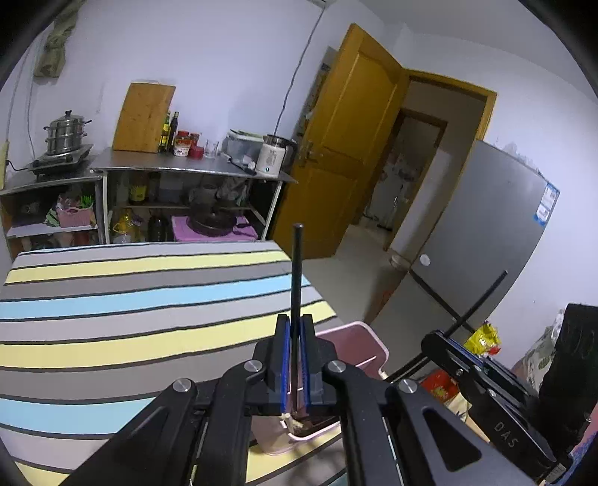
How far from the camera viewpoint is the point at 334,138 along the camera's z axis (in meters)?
1.435

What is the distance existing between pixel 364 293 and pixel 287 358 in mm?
1994

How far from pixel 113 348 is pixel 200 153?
51.79 inches

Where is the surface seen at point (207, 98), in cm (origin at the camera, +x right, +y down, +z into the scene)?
(-57.1, -105.2, 112.5)

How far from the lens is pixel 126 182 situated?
104.0 centimetres

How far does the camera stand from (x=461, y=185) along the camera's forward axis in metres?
0.830

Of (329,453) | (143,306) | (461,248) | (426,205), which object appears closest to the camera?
(329,453)

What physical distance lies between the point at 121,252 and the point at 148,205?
39.44 inches

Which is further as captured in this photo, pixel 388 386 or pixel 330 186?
pixel 330 186

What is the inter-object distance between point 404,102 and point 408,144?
761 mm

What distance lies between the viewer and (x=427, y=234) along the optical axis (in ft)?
8.441

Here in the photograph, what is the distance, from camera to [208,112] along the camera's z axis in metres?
1.192

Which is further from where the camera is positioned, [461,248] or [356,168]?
[356,168]

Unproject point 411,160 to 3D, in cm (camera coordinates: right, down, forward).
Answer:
(193.2, -168.3, 324.2)

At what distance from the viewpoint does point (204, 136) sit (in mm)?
1283

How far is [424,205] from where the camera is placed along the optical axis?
100.84 inches

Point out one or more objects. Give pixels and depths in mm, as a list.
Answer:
- black chopstick (296, 269): 107 mm
- pink utensil holder (361, 335): 279 mm
- striped cloth (131, 299): 334 mm
- yellow door (347, 149): 1559 mm
- steel shelf (187, 167): 1003 mm

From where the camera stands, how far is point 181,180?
128.3 centimetres
